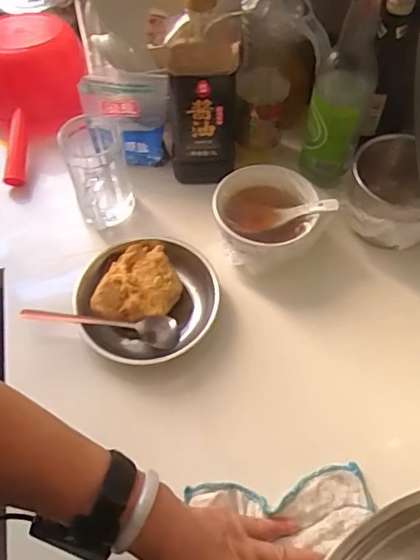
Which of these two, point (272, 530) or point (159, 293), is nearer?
point (272, 530)

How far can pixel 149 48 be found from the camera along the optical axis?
2.168 ft

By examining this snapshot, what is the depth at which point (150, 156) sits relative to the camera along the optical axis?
70.7 centimetres

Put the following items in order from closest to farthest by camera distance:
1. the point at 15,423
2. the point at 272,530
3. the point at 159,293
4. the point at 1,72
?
1. the point at 15,423
2. the point at 272,530
3. the point at 159,293
4. the point at 1,72

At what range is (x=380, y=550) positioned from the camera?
0.345 meters

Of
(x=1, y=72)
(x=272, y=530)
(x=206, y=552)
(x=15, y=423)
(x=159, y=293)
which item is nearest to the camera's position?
(x=15, y=423)

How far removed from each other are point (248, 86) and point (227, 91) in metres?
0.061

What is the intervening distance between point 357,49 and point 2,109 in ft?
1.645

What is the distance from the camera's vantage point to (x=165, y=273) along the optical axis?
0.602 m

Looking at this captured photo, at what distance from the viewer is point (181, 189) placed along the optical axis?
0.726m

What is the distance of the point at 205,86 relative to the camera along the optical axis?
1.940ft

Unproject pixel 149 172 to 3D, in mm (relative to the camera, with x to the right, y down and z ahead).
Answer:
(-88, -155, 742)

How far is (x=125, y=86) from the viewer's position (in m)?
0.636

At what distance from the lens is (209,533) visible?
44.3 centimetres

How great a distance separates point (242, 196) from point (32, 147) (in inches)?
12.99

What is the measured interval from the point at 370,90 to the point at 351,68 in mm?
44

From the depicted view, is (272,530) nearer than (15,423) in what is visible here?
No

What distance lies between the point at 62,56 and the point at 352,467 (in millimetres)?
624

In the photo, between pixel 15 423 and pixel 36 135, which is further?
pixel 36 135

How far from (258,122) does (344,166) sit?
127 millimetres

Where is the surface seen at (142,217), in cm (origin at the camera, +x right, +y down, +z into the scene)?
(-9.0, -8.4, 69.8)

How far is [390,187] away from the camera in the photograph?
2.032ft

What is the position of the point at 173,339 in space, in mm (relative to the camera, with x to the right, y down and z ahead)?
(-43, 68, 609)
